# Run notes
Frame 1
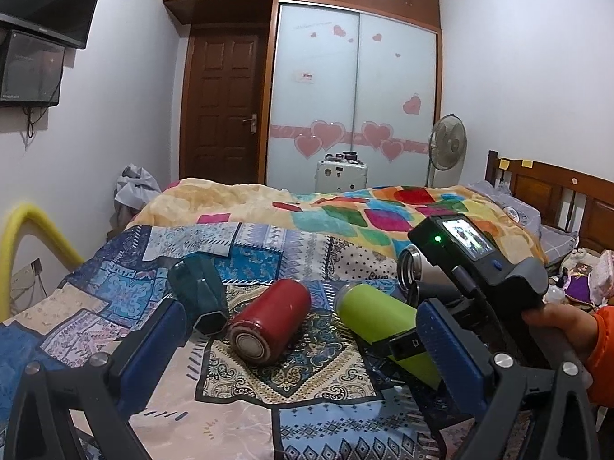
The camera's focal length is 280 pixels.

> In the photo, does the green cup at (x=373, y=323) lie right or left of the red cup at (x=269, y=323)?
right
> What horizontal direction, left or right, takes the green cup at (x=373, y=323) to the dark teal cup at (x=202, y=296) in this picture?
left
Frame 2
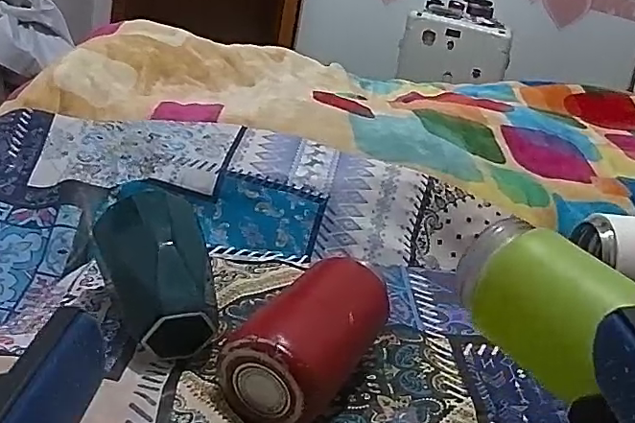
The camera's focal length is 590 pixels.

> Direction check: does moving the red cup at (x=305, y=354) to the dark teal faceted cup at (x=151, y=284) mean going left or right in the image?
left
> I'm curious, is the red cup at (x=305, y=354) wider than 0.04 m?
Yes
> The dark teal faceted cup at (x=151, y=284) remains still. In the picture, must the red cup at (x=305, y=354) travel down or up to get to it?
up
